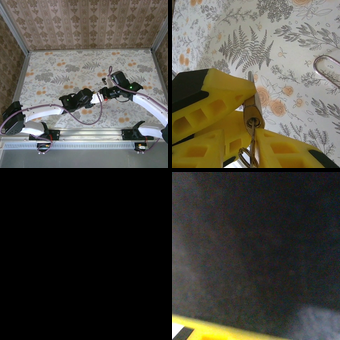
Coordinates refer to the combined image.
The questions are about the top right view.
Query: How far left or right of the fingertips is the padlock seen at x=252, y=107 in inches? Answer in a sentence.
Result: It's 0.3 inches to the right.
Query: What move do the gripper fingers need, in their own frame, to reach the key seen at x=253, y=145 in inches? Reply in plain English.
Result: 0.4 inches to the right, 0.2 inches down and 0.2 inches back, gripper frame.
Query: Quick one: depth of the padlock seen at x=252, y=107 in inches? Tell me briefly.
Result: Approximately 3.6 inches.
